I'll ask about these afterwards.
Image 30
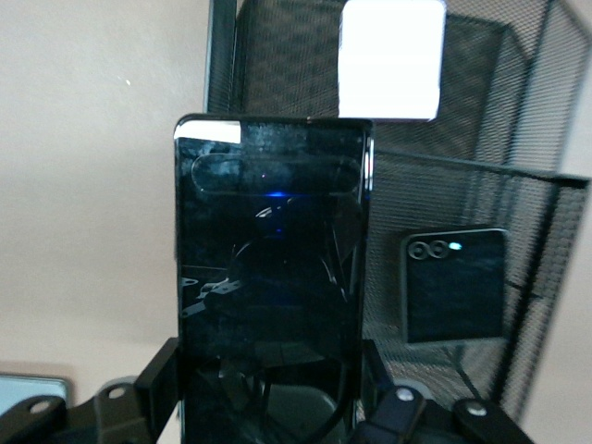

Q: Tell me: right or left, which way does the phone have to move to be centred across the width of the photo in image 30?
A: Left.
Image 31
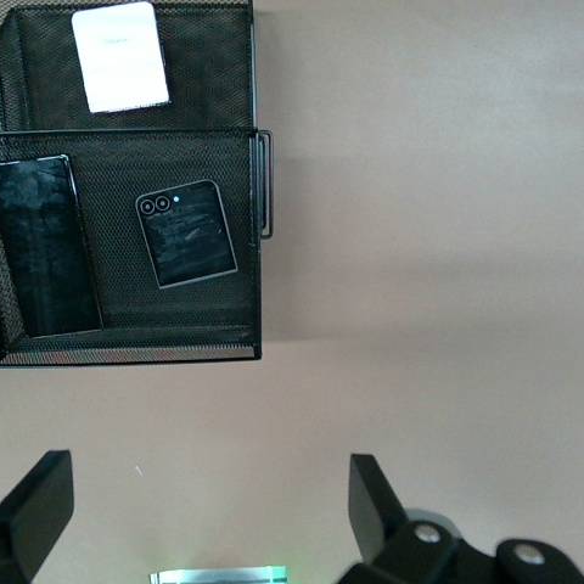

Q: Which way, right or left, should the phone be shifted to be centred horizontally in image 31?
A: Right.
